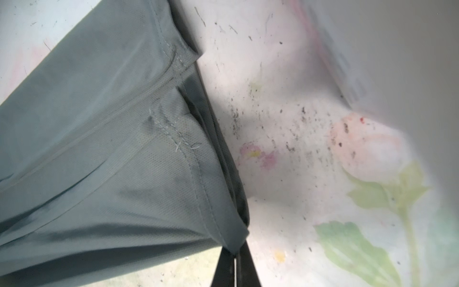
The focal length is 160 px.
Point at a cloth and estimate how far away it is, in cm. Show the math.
Pixel: (122, 190)
Opposite edges: (79, 23), (129, 271)
Size in the image = sqrt((129 - 79)^2 + (271 - 23)^2) = 253 px
True size: about 22.3 cm
Distance from the camera = focal length * true size / size in the image = 160 * 22.3 / 253 = 14.1 cm
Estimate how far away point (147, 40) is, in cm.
13.6
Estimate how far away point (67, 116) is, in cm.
16.5
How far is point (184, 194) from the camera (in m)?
0.13
